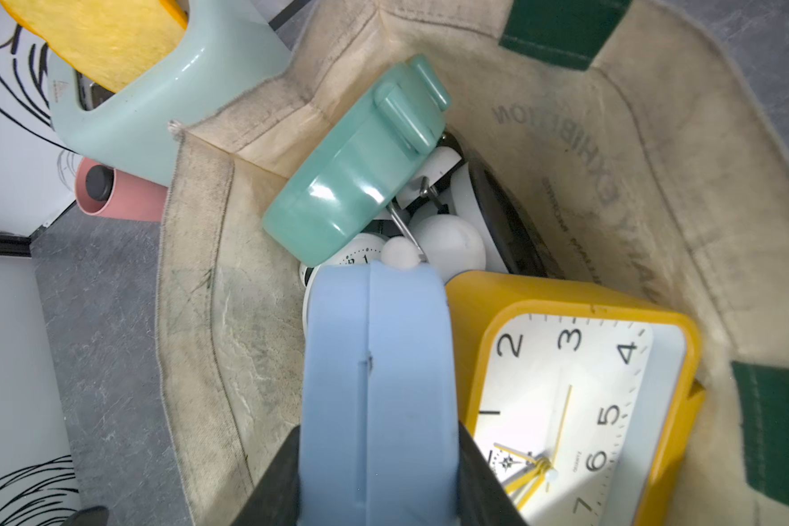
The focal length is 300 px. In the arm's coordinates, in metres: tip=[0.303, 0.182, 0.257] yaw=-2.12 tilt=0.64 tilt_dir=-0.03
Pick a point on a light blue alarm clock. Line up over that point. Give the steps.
Light blue alarm clock: pixel (378, 372)
Spot straight below the gripper: (377, 438)
Error right in the image ≈ 0.008 m
Error up in the image ≈ 0.025 m
Image right, in the arm's axes = (cos(yaw), sin(yaw)) = (cos(-2.12), sin(-2.12)) = (-0.522, -0.853)
Image up, in the arm's axes = (-sin(yaw), cos(yaw)) = (0.853, -0.522)
Move = error right * image right + error up * image up = 0.008 * (-0.522, -0.853) + 0.025 * (0.853, -0.522) = (0.017, -0.020) m
New position = tip + move = (0.303, 0.182) + (0.017, -0.020) = (0.320, 0.162) m
Distance to move = sqrt(0.017^2 + (-0.020)^2) = 0.026 m
Already lined up (within 0.02 m)? 0.026 >= 0.02, so no
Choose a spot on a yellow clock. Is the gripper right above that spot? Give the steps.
Yellow clock: pixel (573, 381)
Spot straight below the gripper: (377, 438)
Error right in the image ≈ 0.066 m
Error up in the image ≈ 0.010 m
Image right, in the arm's axes = (cos(yaw), sin(yaw)) = (cos(-2.12), sin(-2.12)) = (-0.522, -0.853)
Image up, in the arm's axes = (-sin(yaw), cos(yaw)) = (0.853, -0.522)
Move = error right * image right + error up * image up = 0.066 * (-0.522, -0.853) + 0.010 * (0.853, -0.522) = (-0.026, -0.062) m
New position = tip + move = (0.303, 0.182) + (-0.026, -0.062) = (0.277, 0.120) m
Distance to move = sqrt((-0.026)^2 + (-0.062)^2) = 0.067 m
Lined up (within 0.02 m)? 0.067 >= 0.02, so no
